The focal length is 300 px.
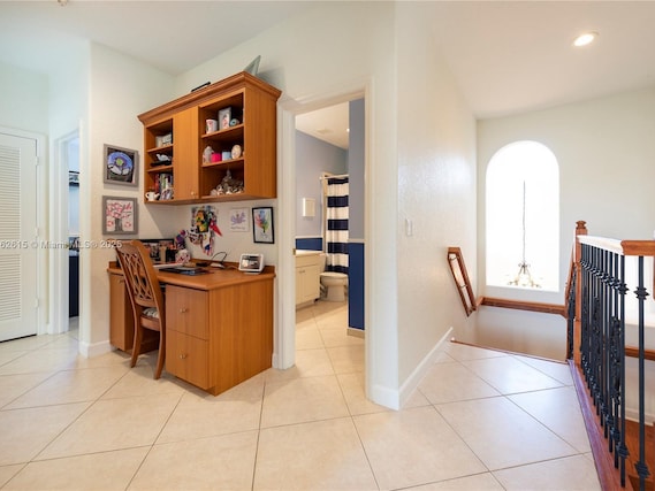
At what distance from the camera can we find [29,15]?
2340 millimetres

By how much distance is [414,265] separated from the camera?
2076 mm

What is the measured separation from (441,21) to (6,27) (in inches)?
133

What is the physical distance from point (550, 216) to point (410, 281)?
336 centimetres

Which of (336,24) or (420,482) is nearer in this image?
(420,482)

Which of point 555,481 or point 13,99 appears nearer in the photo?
point 555,481

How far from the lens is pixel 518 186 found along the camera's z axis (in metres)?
4.31

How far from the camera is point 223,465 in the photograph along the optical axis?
4.66 feet

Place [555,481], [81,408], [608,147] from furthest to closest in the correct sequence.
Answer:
[608,147]
[81,408]
[555,481]

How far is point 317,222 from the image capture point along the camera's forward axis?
5.25 m

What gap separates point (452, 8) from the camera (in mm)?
2040

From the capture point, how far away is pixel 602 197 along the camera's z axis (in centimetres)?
342

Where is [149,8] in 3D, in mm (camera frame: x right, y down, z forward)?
(-1280, -1714, 2230)

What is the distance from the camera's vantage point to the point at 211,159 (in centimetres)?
247

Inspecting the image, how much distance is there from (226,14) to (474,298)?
3964mm

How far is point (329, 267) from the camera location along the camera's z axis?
514 cm

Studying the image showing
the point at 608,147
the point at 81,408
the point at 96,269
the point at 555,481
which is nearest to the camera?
the point at 555,481

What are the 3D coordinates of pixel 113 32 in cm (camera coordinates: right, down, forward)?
(-171, -171, 250)

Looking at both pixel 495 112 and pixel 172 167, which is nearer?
pixel 172 167

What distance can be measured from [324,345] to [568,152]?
12.5 feet

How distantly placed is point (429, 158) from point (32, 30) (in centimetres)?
332

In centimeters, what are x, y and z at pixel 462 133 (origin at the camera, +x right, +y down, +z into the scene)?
(155, -128, 334)

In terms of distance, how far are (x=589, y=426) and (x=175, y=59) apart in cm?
411
